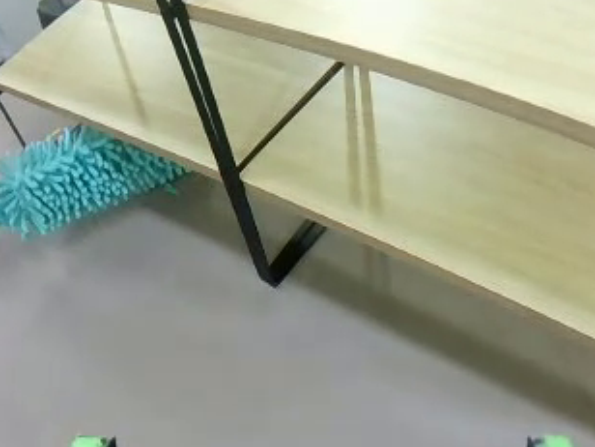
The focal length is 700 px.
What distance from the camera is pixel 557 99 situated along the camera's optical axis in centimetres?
35.5

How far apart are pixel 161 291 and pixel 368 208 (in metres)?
0.289

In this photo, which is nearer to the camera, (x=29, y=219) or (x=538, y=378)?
(x=538, y=378)

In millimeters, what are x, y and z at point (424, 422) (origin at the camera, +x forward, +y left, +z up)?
(602, -114, -178)

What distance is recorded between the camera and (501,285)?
49.3 cm

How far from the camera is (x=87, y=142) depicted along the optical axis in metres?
0.771

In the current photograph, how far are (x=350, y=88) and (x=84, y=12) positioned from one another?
1.345 feet

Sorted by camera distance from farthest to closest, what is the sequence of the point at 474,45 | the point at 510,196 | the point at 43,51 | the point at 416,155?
the point at 43,51 → the point at 416,155 → the point at 510,196 → the point at 474,45

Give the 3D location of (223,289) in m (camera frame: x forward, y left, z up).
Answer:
(0.736, 0.079, -0.069)

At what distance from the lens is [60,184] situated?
2.477ft

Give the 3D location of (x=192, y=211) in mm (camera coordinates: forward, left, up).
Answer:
(813, 123, 14)

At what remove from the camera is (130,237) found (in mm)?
807

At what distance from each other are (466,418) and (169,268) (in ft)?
1.189

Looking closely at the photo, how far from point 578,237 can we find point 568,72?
182 millimetres

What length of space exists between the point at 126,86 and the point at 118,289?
224 millimetres

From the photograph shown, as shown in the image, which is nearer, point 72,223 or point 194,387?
point 194,387

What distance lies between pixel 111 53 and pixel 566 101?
0.573m

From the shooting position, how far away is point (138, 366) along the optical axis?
0.690 meters

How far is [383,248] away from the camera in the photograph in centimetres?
54.3

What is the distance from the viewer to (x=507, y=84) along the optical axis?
1.207 feet

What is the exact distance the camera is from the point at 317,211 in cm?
56.9

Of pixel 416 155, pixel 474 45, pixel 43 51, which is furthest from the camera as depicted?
pixel 43 51

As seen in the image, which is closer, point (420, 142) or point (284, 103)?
point (420, 142)
